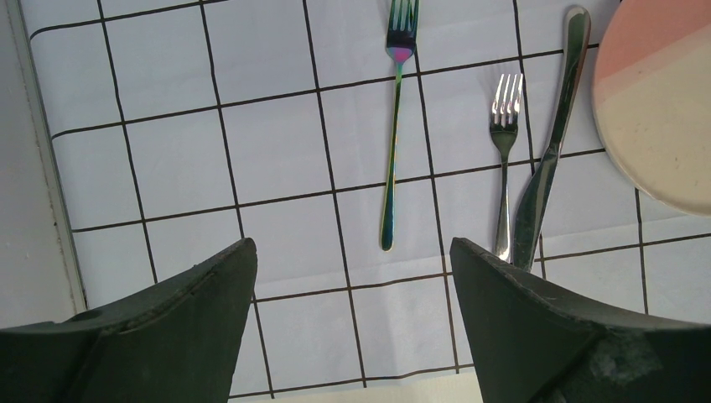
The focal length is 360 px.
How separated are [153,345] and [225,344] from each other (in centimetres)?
4.1

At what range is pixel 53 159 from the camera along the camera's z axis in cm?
31.8

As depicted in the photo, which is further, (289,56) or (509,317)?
(289,56)

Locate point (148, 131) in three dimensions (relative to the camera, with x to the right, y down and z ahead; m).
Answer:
(-0.172, -0.059, 0.296)

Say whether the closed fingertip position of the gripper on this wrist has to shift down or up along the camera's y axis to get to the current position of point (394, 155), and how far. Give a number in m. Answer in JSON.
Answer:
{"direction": "up", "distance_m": 0.056}

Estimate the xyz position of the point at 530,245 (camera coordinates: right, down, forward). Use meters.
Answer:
(0.143, 0.035, 0.297)

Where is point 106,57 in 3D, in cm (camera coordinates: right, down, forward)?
(-20.4, -11.8, 29.1)

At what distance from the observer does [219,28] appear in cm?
28.7

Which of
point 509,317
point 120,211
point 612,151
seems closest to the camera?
point 509,317

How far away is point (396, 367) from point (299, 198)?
0.167 m

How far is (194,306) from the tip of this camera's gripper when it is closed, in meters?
0.071

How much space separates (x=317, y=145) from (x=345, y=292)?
0.125m

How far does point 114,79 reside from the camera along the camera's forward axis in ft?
0.962

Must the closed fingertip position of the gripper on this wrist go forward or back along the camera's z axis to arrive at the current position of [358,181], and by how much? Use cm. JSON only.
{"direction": "forward", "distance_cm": 14.7}

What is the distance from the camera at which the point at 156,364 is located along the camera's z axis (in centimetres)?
7.5

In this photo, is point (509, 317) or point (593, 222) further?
point (593, 222)

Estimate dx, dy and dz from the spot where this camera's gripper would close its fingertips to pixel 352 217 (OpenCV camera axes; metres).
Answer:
(-0.002, -0.005, 0.150)

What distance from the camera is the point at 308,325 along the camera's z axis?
309 mm

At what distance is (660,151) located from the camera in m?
0.282

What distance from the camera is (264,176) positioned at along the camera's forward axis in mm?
298

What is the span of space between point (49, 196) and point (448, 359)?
0.403 metres

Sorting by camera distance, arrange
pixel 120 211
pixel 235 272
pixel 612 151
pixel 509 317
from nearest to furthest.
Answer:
pixel 509 317 < pixel 235 272 < pixel 612 151 < pixel 120 211

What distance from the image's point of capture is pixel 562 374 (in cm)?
6.9

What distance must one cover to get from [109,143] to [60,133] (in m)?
0.043

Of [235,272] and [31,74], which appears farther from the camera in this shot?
[31,74]

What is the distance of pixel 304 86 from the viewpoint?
290 millimetres

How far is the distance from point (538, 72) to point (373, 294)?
22.4 cm
